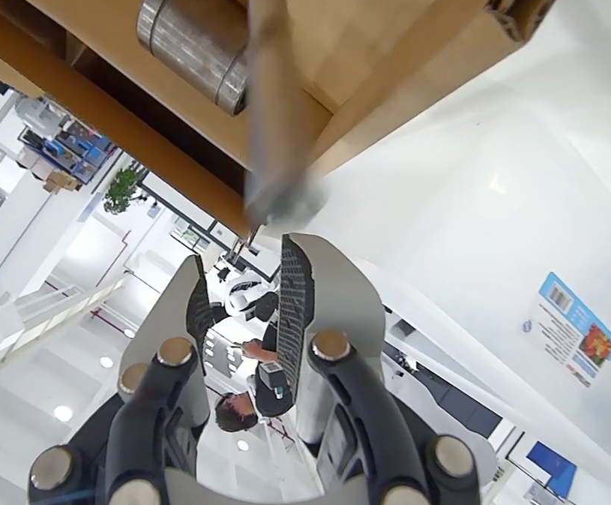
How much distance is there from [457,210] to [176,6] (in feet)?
0.57

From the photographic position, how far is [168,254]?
19.645 feet

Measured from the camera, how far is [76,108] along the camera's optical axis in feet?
0.74

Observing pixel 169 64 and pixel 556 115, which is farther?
pixel 169 64

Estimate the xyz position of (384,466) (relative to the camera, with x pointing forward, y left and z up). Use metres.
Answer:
(0.064, -0.014, -0.039)

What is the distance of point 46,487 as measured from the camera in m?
0.06

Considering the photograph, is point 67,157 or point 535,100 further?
point 67,157

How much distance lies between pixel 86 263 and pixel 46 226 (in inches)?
41.07

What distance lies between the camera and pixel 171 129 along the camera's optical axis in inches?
10.62

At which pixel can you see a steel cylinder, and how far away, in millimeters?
(192,31), 185 millimeters

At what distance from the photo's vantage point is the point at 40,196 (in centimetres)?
498.6

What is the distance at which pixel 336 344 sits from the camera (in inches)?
3.46

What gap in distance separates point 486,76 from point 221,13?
13.5 centimetres

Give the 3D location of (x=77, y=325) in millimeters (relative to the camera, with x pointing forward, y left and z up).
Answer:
(5154, 3506, -1101)

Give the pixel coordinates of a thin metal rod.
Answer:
(265,69)

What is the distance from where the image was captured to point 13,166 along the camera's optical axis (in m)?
5.05

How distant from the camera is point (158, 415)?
71 mm

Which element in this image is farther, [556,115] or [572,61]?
[556,115]

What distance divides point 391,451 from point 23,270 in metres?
6.01
